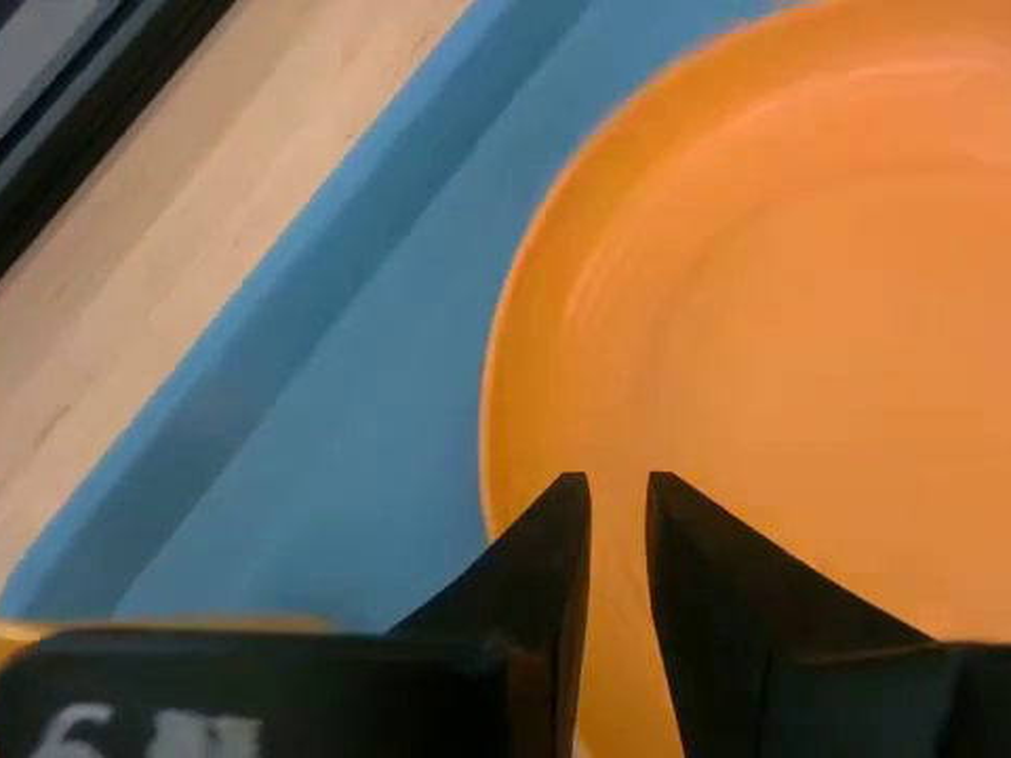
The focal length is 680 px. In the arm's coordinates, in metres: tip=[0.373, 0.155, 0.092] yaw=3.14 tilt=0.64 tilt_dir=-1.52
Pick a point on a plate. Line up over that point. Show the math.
Plate: at (862, 302)
Going straight down, the gripper lands at: (601, 540)
Gap right in the picture ≈ 0.080 m
Gap up in the picture ≈ 0.069 m
Picture right, in the arm's axes = (cos(yaw), sin(yaw)) = (cos(3.14), sin(3.14)) = (-1.000, 0.002)
Picture up, in the arm's axes = (-sin(yaw), cos(yaw)) = (-0.002, -1.000)
Move = gap right × picture right + gap up × picture up = 0.080 × (-1.000, 0.002) + 0.069 × (-0.002, -1.000) = (-0.080, -0.069) m
Target = tip + move = (0.373, 0.155) + (-0.080, -0.069) = (0.293, 0.086) m
Distance to move = √((-0.080)² + (-0.069)²) = 0.106 m
Lined up to begin with (within 0.02 m)? 0.106 ≥ 0.02, so no
